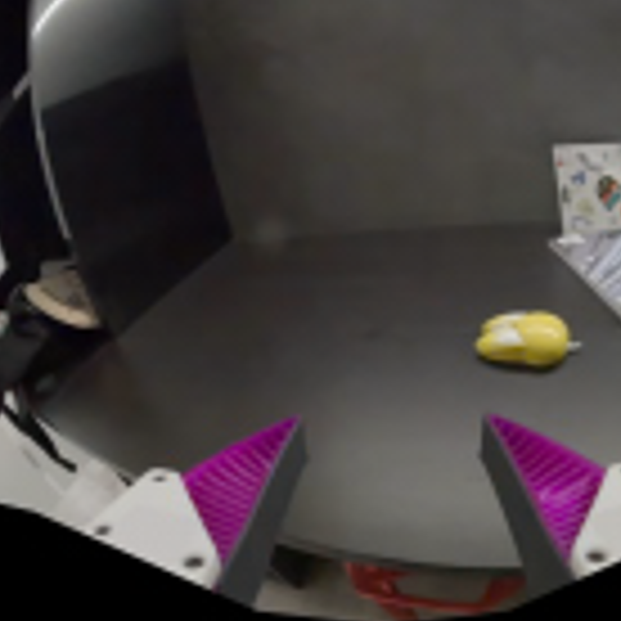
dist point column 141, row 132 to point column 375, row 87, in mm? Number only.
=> 451
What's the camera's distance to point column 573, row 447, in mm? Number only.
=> 250
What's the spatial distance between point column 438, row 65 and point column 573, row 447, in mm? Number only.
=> 612
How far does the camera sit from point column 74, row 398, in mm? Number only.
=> 499
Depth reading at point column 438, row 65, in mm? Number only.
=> 549
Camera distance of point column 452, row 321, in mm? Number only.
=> 447
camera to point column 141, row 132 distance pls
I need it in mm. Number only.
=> 650
